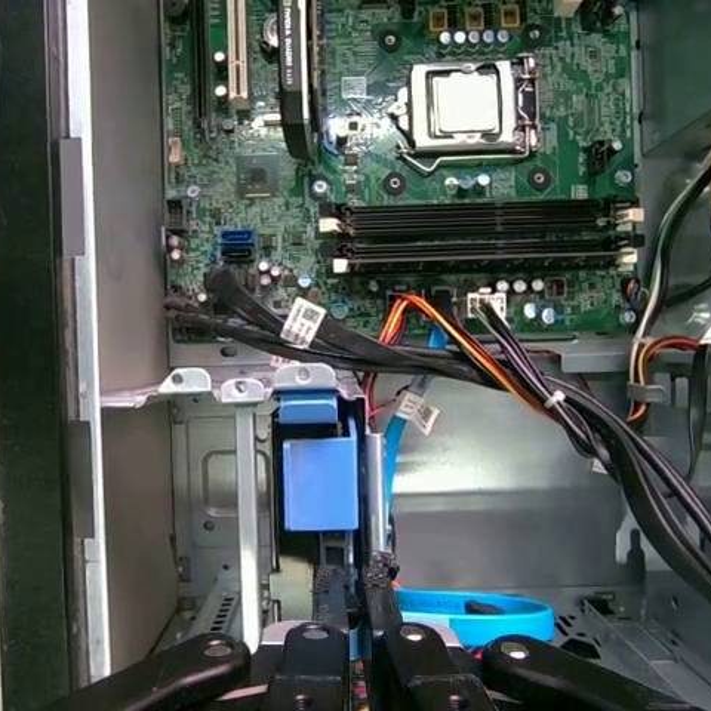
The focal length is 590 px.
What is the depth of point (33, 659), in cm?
15.2
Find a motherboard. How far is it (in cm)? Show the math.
Location: (371, 151)
Edges: (166, 168), (634, 168)
Size in pixels = 634 − 166 = 468 px
True size ≈ 24.5 cm
Depth = focal length × true size ÷ size in pixels = 590 × 24.5 ÷ 468 = 30.9 cm
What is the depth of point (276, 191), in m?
0.306
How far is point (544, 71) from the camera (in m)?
0.303
